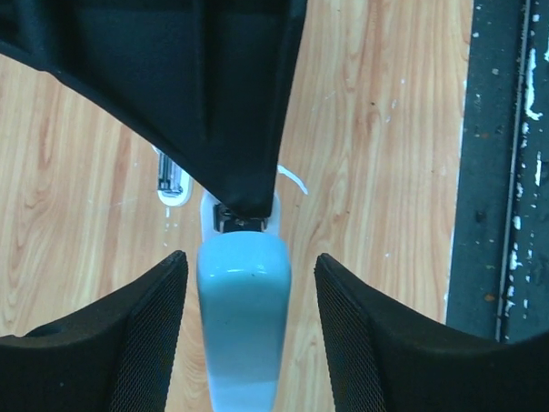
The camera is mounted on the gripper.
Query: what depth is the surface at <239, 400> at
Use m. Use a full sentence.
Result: The surface at <239, 400> has a depth from the camera of 0.158m.
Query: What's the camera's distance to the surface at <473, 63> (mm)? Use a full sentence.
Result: The depth of the surface at <473, 63> is 264mm.
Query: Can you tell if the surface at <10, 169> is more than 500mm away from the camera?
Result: No
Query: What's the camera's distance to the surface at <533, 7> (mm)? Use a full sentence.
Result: From the lens, the surface at <533, 7> is about 257mm away.
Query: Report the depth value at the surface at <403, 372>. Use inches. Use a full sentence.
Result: The surface at <403, 372> sits 2.5in from the camera.
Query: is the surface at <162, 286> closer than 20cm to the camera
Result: Yes
